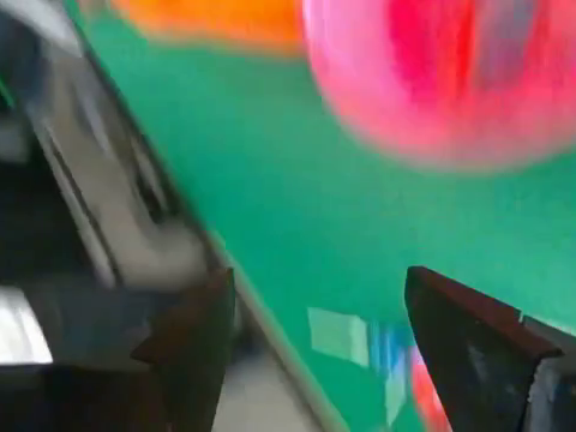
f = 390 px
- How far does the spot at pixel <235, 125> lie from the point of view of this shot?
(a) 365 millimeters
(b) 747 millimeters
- a
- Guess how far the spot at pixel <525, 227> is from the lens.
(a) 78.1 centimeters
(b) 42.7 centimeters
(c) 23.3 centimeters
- c
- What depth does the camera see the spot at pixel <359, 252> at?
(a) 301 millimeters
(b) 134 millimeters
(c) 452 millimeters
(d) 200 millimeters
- a
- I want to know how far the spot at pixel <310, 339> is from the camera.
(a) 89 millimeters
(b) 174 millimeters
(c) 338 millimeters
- c
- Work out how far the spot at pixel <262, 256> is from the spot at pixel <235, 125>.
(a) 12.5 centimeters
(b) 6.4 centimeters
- a
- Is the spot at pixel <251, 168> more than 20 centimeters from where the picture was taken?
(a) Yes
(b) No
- a
